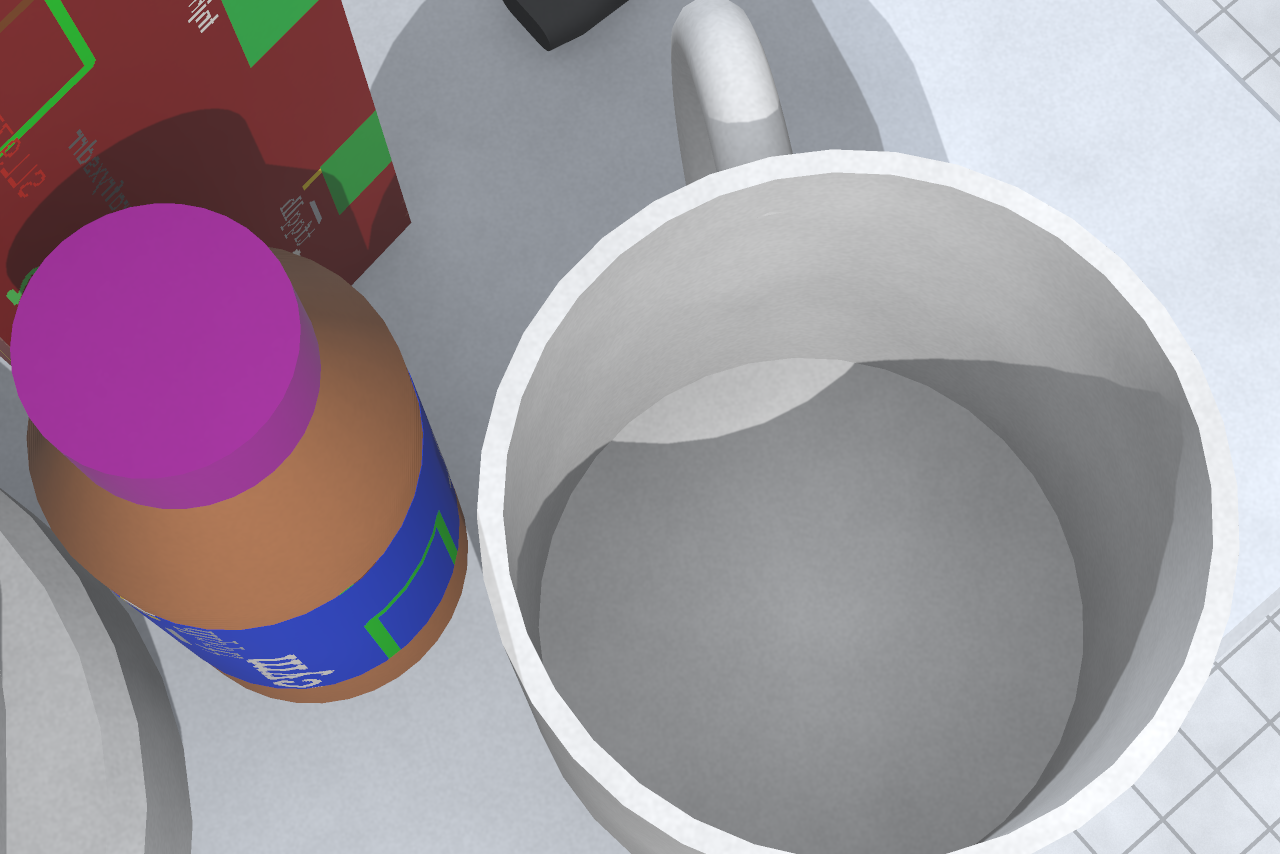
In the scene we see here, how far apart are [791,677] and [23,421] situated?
0.126m

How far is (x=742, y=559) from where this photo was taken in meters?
0.300

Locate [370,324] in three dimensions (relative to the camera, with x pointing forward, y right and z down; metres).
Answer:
(0.236, -0.032, -0.012)

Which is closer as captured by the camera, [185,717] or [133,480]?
[133,480]

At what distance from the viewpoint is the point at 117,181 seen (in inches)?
9.13

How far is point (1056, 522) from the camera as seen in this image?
0.302 metres

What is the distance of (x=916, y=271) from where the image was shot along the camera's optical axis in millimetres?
268

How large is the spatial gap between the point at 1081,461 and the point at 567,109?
4.08 inches

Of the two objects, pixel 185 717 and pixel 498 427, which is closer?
pixel 498 427

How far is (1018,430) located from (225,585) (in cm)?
12.6

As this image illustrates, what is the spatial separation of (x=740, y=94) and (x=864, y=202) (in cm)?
2.1

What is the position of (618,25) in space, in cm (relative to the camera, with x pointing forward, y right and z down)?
(33.0, -0.4, -6.6)

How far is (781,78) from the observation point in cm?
32.7

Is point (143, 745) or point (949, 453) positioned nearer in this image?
point (143, 745)

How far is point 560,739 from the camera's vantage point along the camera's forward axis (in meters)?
0.221

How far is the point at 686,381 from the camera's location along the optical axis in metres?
0.306

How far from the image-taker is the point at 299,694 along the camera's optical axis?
0.291 m
